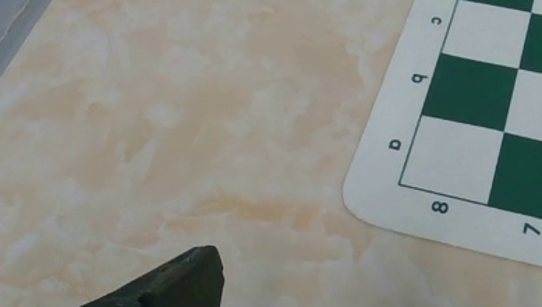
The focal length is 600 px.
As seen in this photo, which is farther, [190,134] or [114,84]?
[114,84]

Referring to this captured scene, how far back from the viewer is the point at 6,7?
38.2 centimetres

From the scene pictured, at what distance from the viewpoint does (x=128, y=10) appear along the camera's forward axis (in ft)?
1.085

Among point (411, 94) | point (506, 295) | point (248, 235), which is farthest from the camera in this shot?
point (411, 94)

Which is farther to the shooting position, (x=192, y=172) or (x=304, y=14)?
(x=304, y=14)

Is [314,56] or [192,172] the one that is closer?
[192,172]

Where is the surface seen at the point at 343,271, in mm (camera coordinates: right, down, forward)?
(28, 45, 227)

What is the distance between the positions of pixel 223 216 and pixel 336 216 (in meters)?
0.046

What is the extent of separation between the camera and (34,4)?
376 mm

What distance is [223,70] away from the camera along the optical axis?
0.296 metres

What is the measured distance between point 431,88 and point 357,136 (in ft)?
0.135

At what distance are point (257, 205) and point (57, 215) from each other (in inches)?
3.27

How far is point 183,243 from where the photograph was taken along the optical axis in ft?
0.815

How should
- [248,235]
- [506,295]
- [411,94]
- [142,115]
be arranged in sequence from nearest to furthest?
[506,295]
[248,235]
[411,94]
[142,115]

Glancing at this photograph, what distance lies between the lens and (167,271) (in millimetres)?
130

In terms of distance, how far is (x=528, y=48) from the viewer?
0.878ft

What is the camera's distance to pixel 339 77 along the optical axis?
11.04 inches

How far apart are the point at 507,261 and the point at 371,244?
5.3cm

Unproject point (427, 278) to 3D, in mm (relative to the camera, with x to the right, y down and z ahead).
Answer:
(58, 47, 218)

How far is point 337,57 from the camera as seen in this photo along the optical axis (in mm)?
287

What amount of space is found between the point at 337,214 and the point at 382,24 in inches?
4.15

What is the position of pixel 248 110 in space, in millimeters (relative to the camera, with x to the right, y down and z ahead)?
(-9, -19, 279)

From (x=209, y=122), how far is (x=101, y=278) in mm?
80
